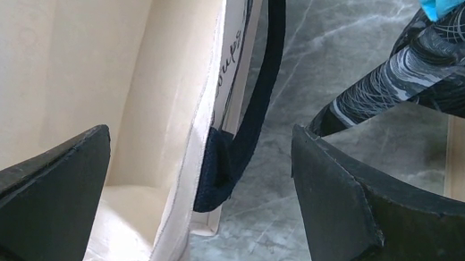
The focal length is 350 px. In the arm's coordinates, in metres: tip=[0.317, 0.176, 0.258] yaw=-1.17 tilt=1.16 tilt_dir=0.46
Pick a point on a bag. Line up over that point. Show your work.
Bag: at (83, 5)
Where the gripper would land: (200, 136)
Error right in the picture ≈ -0.127 m
Error up in the picture ≈ 0.139 m
Picture right, in the arm's axes = (cos(yaw), sin(yaw)) = (cos(-1.17), sin(-1.17)) = (0.390, -0.921)
Picture up, in the arm's axes = (-sin(yaw), cos(yaw)) = (0.921, 0.390)
Move = error right × picture right + error up × picture up = -0.127 × (0.390, -0.921) + 0.139 × (0.921, 0.390) = (0.078, 0.171) m
New position = tip + move = (0.317, 0.176) + (0.078, 0.171) = (0.395, 0.347) m
Length of the move = √(0.078² + 0.171²) = 0.188 m
Lined up before moving (within 0.02 m)? 0.188 ≥ 0.02, so no
